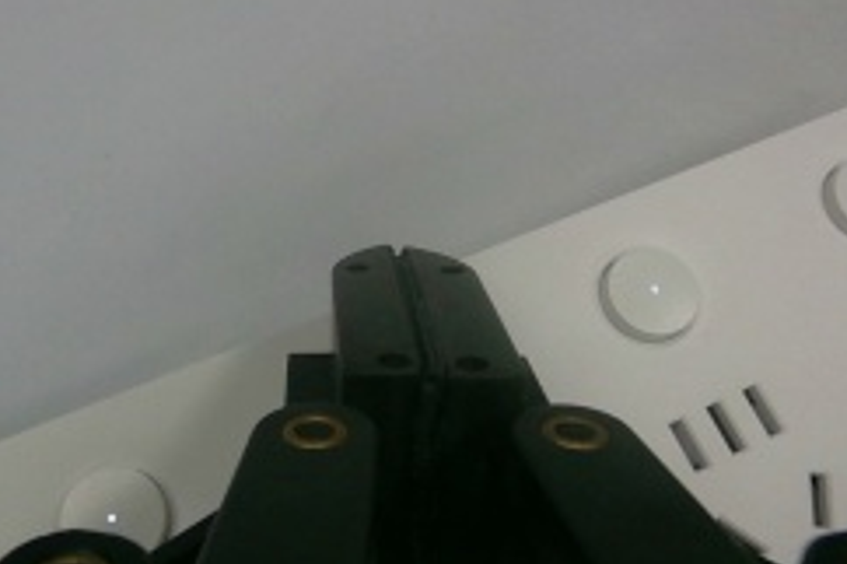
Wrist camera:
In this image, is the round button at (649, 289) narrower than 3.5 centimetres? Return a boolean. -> True
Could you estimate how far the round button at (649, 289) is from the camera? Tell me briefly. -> The camera is 11.5 centimetres from the round button at (649, 289).
